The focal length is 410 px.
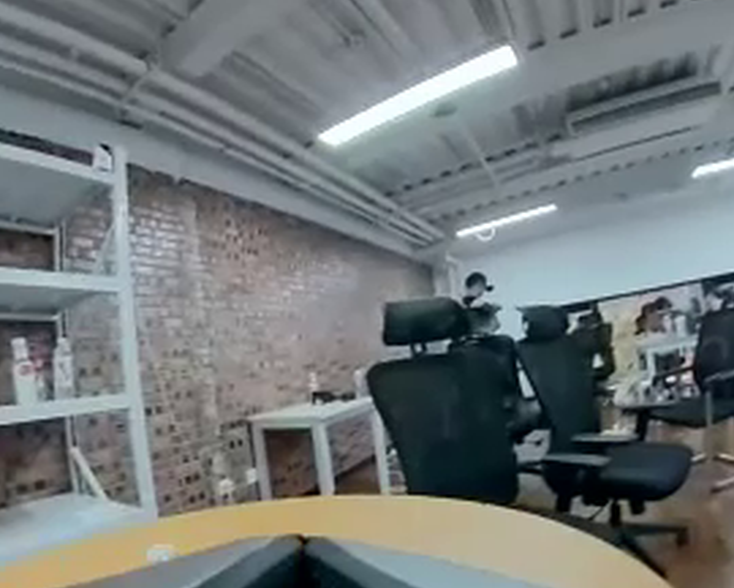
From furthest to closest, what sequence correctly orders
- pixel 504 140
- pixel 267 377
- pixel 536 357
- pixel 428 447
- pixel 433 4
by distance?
pixel 504 140
pixel 267 377
pixel 433 4
pixel 536 357
pixel 428 447

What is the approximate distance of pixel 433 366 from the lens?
1346 millimetres

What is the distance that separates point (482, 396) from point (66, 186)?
5.430 feet

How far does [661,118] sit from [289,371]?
11.403 ft

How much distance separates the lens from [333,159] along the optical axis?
10.825ft

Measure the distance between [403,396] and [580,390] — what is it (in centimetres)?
89.2

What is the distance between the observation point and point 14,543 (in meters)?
0.792

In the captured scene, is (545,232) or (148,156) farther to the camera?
(545,232)

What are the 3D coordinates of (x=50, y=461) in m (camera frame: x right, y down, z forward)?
(-1.331, 0.693, 1.345)

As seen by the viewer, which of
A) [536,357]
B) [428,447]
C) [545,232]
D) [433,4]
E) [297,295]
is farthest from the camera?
[545,232]

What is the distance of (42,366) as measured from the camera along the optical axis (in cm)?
141.5

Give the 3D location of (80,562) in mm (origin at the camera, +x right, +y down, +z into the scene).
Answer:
(-484, 455, 513)

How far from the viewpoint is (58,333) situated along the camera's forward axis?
1.489 meters

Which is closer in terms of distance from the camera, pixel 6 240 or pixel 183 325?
pixel 6 240

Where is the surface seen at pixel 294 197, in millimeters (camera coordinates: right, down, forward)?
(-574, -790, 3272)

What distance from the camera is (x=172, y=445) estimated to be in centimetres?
190.1

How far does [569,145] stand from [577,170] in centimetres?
70.2

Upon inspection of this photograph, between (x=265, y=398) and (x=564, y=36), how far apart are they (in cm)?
309.6

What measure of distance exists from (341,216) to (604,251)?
2735mm

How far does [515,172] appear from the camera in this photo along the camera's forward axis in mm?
3896

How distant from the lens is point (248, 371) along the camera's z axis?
248.9 centimetres

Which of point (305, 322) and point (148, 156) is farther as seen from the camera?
point (305, 322)

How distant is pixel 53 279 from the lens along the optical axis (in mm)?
1049
